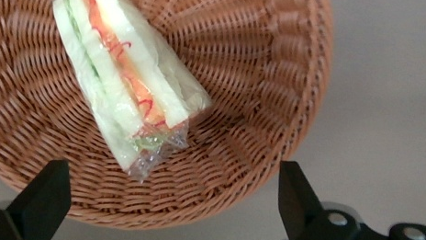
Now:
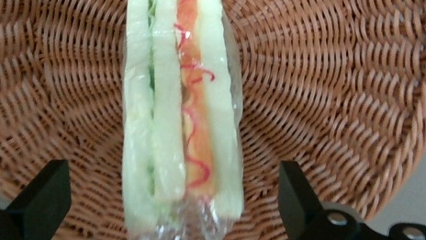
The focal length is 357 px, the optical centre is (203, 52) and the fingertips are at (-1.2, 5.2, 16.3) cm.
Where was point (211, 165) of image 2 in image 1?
[151, 97]
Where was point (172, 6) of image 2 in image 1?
[85, 17]
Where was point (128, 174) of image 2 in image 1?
[106, 135]
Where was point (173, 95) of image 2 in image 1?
[112, 72]
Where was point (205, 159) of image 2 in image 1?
[147, 96]
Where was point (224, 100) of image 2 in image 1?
[142, 53]
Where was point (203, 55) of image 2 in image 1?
[117, 35]
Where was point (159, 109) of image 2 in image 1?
[107, 86]
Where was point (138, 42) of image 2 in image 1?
[75, 54]
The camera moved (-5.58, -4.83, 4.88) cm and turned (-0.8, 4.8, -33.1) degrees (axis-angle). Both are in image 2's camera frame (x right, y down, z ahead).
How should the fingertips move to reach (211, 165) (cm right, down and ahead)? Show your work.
Match in image 1: (151, 97)
Lens distortion: small
Corrected for the turn = (151, 97) rotated by (0.8, -4.8, 33.1) degrees = (107, 48)
Parallax in y = 48 - 165 = -117 px
Pixels from centre = 48 - 52 = -4 px
Depth = (focal length * move down - pixels from centre * move ahead) / parallax = (357 * (-4.83) - (-4) * 4.88) / (-117) = (-1724.31 - (-19.52)) / (-117) = -1704.79 / (-117) = 14.6 cm
Right of the camera = (x - centre x) * depth / focal length = (211 - 203) * 14.6 / 357 = 0.3 cm
Down from the camera = (y - centre y) * depth / focal length = (165 - 52) * 14.6 / 357 = 4.6 cm
From the fingertips = (right, down, depth) - fingertips = (0.3, 4.6, 14.6) - (-1.2, 5.2, 16.3) = (1.5, -0.6, -1.7) cm
Between the fingers? yes
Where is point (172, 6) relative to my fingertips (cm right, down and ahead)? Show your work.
Match in image 1: (85, 17)
Lens distortion: small
Corrected for the turn = (85, 17) rotated by (0.8, -4.8, 33.1) degrees = (94, -58)
Parallax in x = 94 - 172 = -78 px
Pixels from centre = 94 - 203 = -109 px
Depth = (focal length * move right - pixels from centre * move ahead) / parallax = (357 * (-5.58) - (-109) * 4.88) / (-78) = (-1992.06 - (-531.92)) / (-78) = -1460.14 / (-78) = 18.7 cm
Right of the camera = (x - centre x) * depth / focal length = (172 - 203) * 18.7 / 357 = -1.6 cm
Down from the camera = (y - centre y) * depth / focal length = (6 - 52) * 18.7 / 357 = -2.4 cm
From the fingertips = (right, down, depth) - fingertips = (-1.6, -2.4, 18.7) - (-1.2, 5.2, 16.3) = (-0.4, -7.6, 2.4) cm
Between the fingers? no
